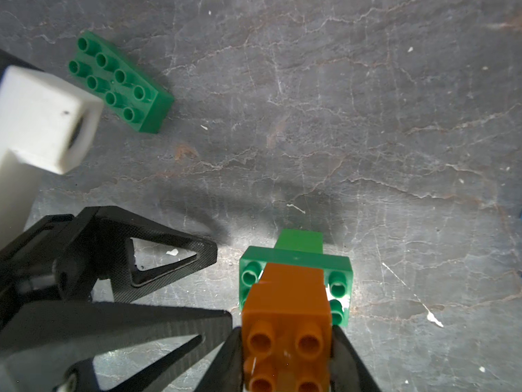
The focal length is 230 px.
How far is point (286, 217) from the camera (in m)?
0.182
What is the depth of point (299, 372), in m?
0.082
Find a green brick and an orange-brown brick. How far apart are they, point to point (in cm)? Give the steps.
Green brick: at (111, 78), depth ≈ 16.2 cm
Orange-brown brick: at (287, 318), depth ≈ 8.3 cm
Offset across the image ≈ 17.3 cm
Depth offset = 16.2 − 8.3 = 7.9 cm
Total distance = √(offset across the image² + depth offset²) = √(17.3² + 7.9²) = 19.0 cm
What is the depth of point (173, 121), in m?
0.180
